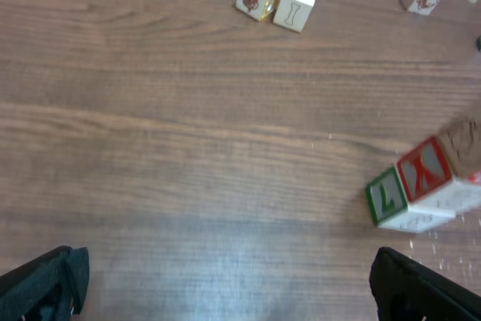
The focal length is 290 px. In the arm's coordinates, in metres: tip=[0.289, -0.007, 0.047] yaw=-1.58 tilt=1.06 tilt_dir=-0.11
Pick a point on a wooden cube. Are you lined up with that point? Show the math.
Wooden cube: pixel (284, 17)
Going straight down, the gripper lands at: (194, 293)
Offset right in the picture ~ 0.074 m
Offset up in the picture ~ 0.247 m
Picture right, in the arm's axes = (cos(yaw), sin(yaw)) = (cos(-1.58), sin(-1.58)) = (-0.009, -1.000)
Picture up, in the arm's axes = (-sin(yaw), cos(yaw)) = (1.000, -0.009)
Move = offset right * picture right + offset up * picture up = 0.074 * (-0.009, -1.000) + 0.247 * (1.000, -0.009) = (0.246, -0.076) m
Goal = tip + move = (0.289, -0.007) + (0.246, -0.076) = (0.535, -0.083) m
Length of the move = sqrt(0.246**2 + (-0.076)**2) = 0.257 m
Lined up (within 0.02 m)? 0.257 >= 0.02, so no
